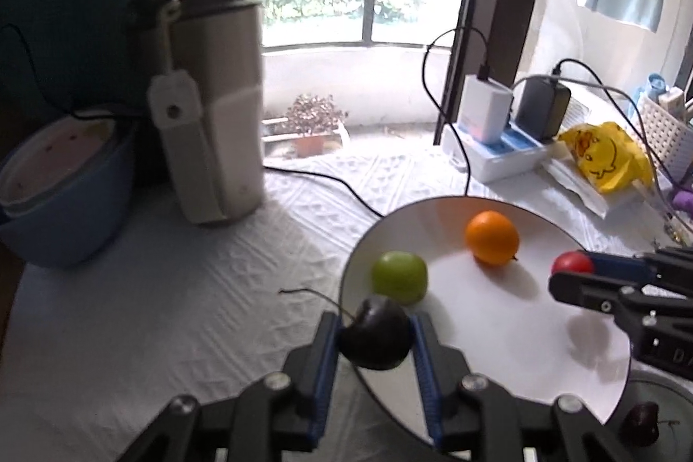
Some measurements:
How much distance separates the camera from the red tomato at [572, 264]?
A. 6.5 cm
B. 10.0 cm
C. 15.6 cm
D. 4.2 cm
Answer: C.
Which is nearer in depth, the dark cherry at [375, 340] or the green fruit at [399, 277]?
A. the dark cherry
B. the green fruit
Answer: A.
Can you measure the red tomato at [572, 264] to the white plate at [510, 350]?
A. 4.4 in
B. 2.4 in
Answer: B.
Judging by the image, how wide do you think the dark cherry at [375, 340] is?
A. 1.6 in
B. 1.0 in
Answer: B.
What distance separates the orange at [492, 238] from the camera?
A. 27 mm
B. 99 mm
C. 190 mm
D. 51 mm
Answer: C.
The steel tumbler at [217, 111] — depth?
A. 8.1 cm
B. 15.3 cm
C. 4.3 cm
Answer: B.
